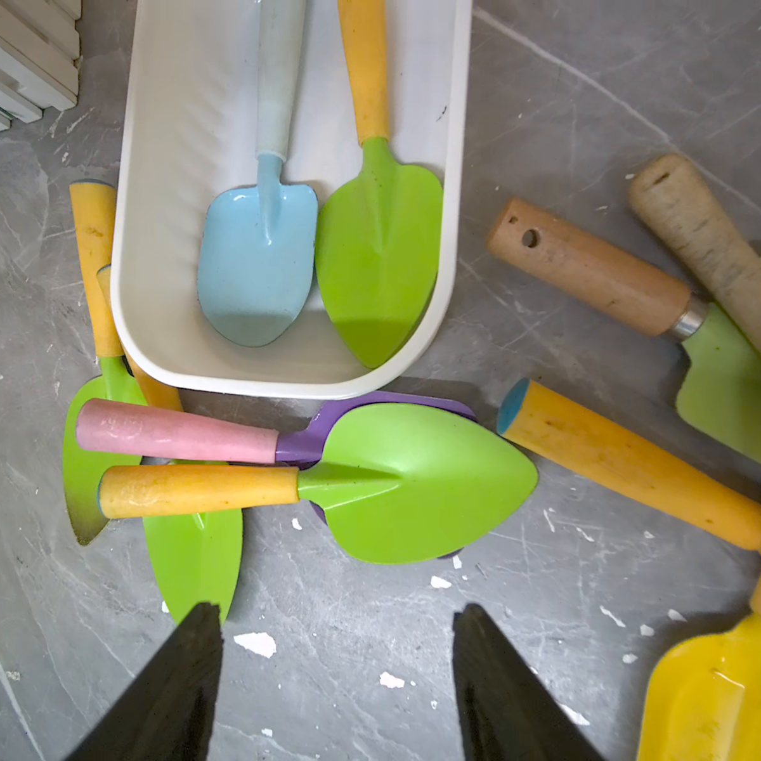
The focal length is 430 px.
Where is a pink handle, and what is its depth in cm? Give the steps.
Pixel: (123, 429)
Opposite edges: (77, 422), (276, 447)
Span in pixels = √((276 - 77)² + (447 - 422)²) = 201 px
Real span ≈ 10.1 cm
Distance = focal length × real span / span in pixels = 430 × 10.1 / 201 = 21.6 cm
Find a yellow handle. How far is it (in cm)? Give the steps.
Pixel: (141, 489)
Opposite edges: (98, 493), (297, 482)
Span in pixels = √((297 - 98)² + (493 - 482)²) = 199 px
Real span ≈ 10.1 cm
Distance = focal length × real span / span in pixels = 430 × 10.1 / 199 = 21.8 cm
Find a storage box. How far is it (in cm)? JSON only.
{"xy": [191, 99], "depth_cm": 24.0}
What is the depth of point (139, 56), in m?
0.21
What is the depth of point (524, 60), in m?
0.21
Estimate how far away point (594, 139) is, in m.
0.20
